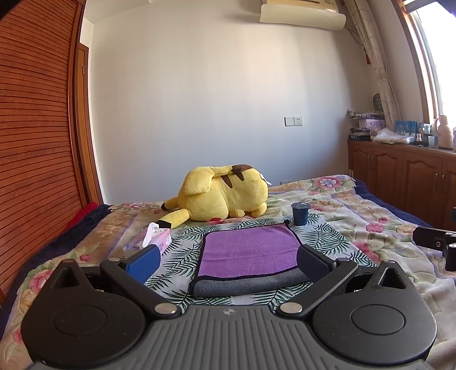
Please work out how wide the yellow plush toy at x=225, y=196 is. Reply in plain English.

Measured across, the yellow plush toy at x=225, y=196 comes to 22.0 centimeters.

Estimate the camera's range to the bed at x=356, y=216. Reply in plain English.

The bed at x=356, y=216 sits 71.9 centimeters from the camera.

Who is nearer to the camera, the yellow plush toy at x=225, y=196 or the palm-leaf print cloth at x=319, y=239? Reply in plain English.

Of the palm-leaf print cloth at x=319, y=239 and the yellow plush toy at x=225, y=196, the one nearer the lens is the palm-leaf print cloth.

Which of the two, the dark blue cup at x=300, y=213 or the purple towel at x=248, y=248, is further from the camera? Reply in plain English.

Of the dark blue cup at x=300, y=213 and the purple towel at x=248, y=248, the camera is farther from the dark blue cup.

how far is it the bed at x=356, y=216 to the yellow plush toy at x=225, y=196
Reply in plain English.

From the bed at x=356, y=216 to the yellow plush toy at x=225, y=196 it is 53.3 centimeters.

